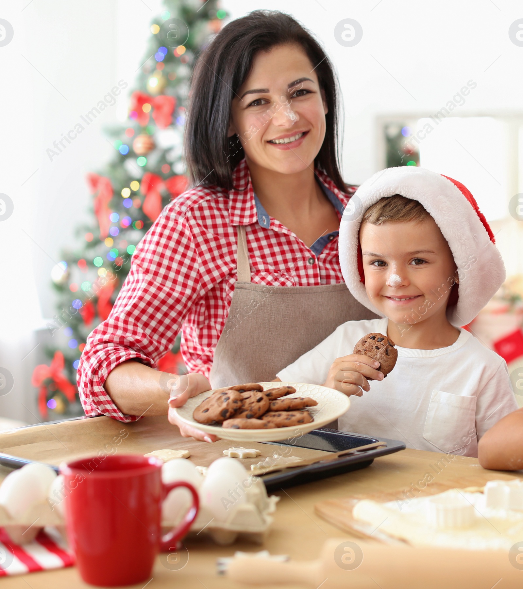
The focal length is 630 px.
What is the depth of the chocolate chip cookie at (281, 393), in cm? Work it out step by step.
Edge pixels: (266, 396), (293, 387)
True size ≈ 5.3 cm
Size in the image = √((293 - 266)² + (396 - 387)²) = 28 px
Distance = focal length × true size / size in the image = 630 × 5.3 / 28 = 119.2 cm
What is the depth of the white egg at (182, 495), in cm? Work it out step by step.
Edge pixels: (176, 458), (176, 524)
True size ≈ 7.8 cm
Size in the image = 524 - 458 = 66 px
Distance = focal length × true size / size in the image = 630 × 7.8 / 66 = 74.5 cm
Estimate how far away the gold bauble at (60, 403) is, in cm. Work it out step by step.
Edge pixels: (58, 394), (60, 413)
True size ≈ 11.6 cm
Size in the image = √((60 - 58)² + (413 - 394)²) = 19 px
Distance = focal length × true size / size in the image = 630 × 11.6 / 19 = 384.6 cm
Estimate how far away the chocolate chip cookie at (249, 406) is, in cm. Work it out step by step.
Edge pixels: (233, 417), (268, 399)
True size ≈ 6.8 cm
Size in the image = √((268 - 233)² + (417 - 399)²) = 39 px
Distance = focal length × true size / size in the image = 630 × 6.8 / 39 = 109.8 cm
